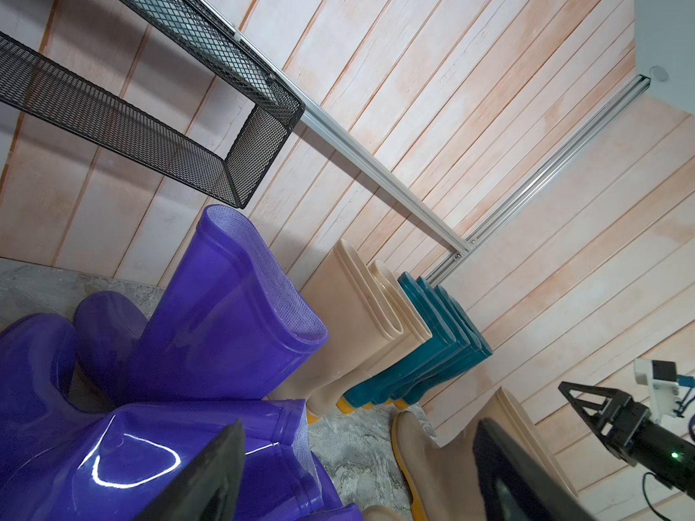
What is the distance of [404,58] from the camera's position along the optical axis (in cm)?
46.9

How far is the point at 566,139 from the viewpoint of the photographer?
2.532 feet

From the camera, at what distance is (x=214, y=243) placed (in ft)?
0.842

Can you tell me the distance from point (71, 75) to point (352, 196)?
0.413 metres

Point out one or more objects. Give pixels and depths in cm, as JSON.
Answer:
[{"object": "purple boots", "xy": [108, 451], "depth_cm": 21.9}]

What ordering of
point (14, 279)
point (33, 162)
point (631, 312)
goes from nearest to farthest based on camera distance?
point (33, 162), point (14, 279), point (631, 312)

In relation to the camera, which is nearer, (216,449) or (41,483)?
(216,449)

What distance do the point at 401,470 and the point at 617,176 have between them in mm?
824

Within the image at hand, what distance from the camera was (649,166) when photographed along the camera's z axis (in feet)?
2.180

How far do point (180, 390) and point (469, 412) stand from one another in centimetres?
78.2

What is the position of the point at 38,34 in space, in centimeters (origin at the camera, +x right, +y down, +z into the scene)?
(-29.8, -20.5, 30.0)

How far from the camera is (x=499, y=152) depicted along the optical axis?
0.698m

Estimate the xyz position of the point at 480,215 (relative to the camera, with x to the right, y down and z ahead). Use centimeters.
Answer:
(39.1, -12.0, 84.0)

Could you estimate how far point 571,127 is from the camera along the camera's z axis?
2.479ft

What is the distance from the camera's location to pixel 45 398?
0.246 metres

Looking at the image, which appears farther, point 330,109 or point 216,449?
point 330,109

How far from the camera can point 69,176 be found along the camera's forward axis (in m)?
0.375

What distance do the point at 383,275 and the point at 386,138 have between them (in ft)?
0.816
